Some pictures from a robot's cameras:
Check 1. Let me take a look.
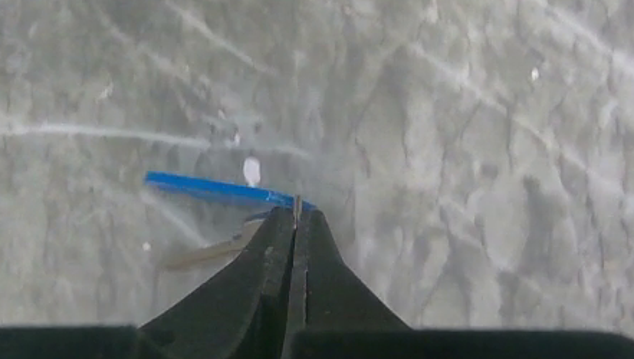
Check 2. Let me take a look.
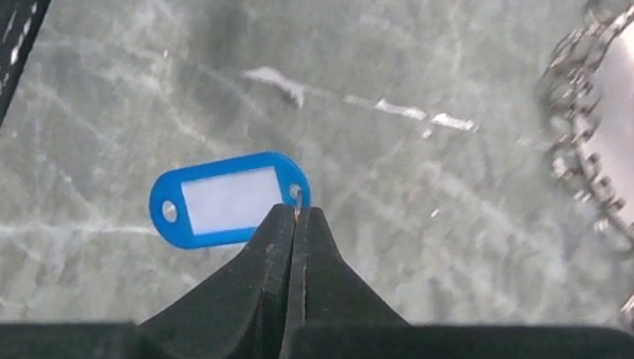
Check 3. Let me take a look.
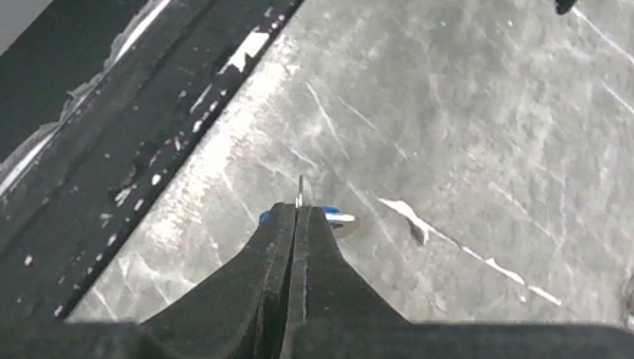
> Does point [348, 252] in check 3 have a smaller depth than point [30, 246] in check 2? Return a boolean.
false
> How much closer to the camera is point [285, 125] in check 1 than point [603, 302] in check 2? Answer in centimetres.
9.9 cm
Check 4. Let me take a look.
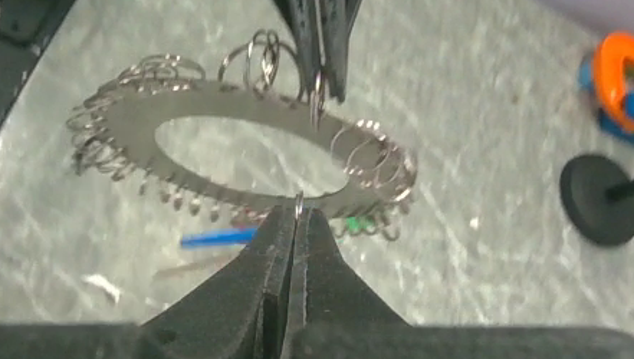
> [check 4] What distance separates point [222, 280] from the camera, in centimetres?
~9.9 cm
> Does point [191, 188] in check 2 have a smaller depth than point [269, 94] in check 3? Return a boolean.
true
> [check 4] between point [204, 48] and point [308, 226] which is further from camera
point [204, 48]
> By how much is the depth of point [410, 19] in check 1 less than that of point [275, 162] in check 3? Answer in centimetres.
18.0 cm
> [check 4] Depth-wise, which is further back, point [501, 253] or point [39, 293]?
point [501, 253]
